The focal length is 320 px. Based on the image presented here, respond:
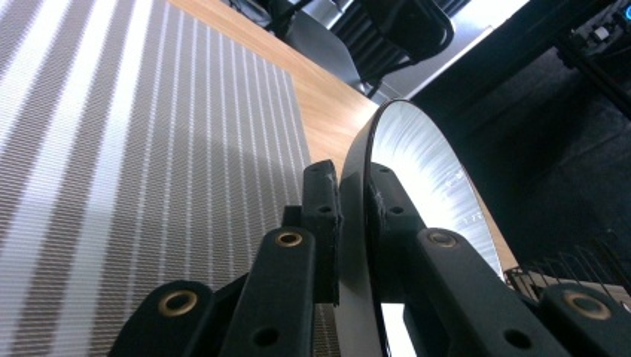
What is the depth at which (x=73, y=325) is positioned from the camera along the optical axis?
0.400 ft

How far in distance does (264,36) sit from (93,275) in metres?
0.324

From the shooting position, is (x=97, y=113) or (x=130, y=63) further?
(x=130, y=63)

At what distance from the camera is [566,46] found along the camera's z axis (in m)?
1.246

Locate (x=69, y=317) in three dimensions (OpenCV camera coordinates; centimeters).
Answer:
(-9.4, 5.3, 12.2)

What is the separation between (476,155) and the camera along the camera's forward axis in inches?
59.12

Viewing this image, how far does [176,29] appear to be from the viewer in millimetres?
269

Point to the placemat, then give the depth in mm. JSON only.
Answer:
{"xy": [151, 149], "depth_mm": 188}

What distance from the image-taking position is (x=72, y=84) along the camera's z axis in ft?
0.581

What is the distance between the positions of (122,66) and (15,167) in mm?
99

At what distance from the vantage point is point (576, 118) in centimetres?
125.1

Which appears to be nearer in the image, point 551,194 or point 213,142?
point 213,142

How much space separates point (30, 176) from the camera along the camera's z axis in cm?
14.0

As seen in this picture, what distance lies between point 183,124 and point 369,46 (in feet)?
7.474

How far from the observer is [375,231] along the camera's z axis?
0.084 meters

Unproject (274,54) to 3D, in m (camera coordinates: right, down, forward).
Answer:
(-0.046, -0.144, 0.373)

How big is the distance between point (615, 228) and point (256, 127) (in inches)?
53.16

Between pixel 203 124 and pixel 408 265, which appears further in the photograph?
pixel 203 124
